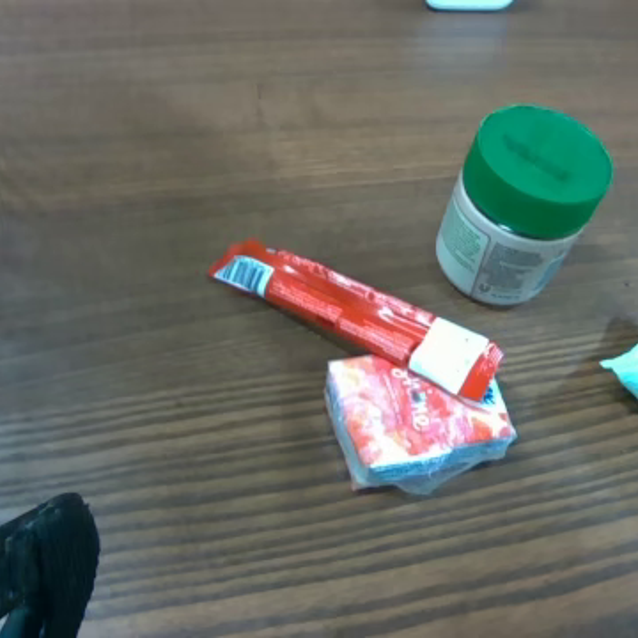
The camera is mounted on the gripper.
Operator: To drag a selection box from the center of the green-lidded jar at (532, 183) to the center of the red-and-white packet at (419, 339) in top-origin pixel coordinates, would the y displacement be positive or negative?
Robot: positive
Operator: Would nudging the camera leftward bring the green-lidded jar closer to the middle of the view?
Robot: no
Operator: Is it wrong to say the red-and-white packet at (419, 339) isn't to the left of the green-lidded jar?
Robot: yes
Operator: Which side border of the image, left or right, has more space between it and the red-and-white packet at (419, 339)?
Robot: left
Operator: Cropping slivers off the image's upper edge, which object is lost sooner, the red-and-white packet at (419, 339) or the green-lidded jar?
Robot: the green-lidded jar
